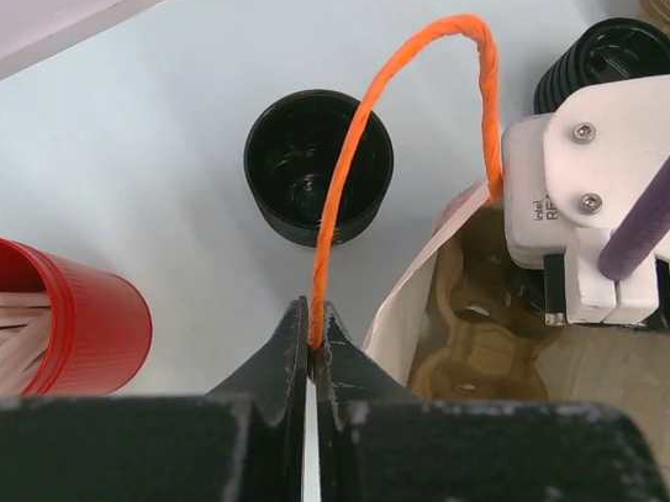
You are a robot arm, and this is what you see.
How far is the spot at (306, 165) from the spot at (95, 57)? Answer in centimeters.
25.0cm
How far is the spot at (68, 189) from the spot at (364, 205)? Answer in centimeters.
27.9cm
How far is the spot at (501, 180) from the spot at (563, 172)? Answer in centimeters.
2.2cm
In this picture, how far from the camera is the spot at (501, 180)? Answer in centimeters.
14.6cm
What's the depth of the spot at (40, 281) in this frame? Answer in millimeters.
347mm
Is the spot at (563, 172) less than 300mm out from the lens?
yes
